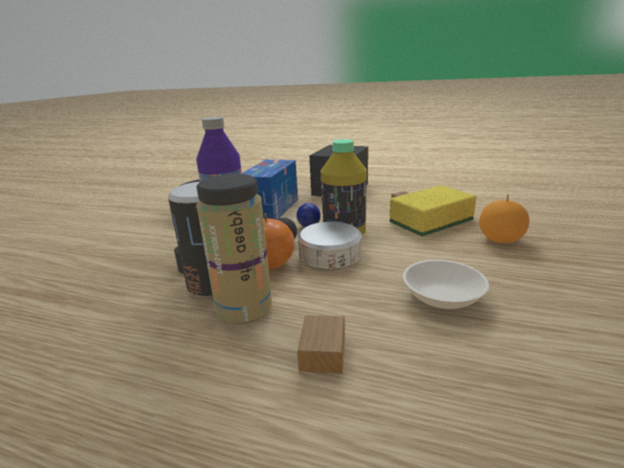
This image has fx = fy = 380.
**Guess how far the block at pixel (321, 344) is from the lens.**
32.6 cm

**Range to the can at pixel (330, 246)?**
47.4 cm

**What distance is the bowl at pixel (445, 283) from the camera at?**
43.9 cm

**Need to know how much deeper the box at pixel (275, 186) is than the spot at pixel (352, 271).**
15.1 cm

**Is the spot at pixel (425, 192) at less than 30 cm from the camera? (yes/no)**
no

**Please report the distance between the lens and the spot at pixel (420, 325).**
37.9 cm

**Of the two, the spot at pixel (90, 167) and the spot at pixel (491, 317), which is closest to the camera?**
the spot at pixel (491, 317)

